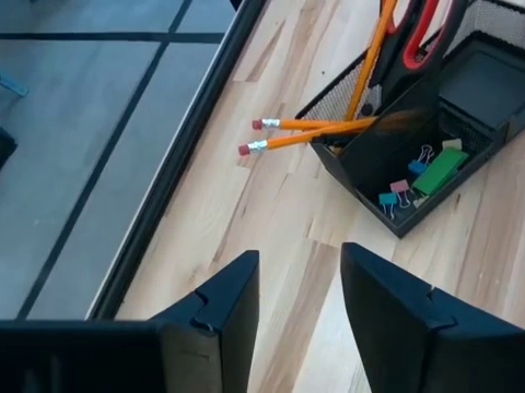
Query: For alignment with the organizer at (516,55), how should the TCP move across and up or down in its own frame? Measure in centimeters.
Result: Aligning the claw with the organizer at (516,55) in the end effector's frame takes 22.1 cm to the right and 7.1 cm up.
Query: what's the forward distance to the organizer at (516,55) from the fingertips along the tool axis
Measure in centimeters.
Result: Moving straight along its axis, the tool tip reaches the level of the organizer after 26.1 cm.
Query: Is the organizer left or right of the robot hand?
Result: For alignment with the organizer, the direction of travel is right.
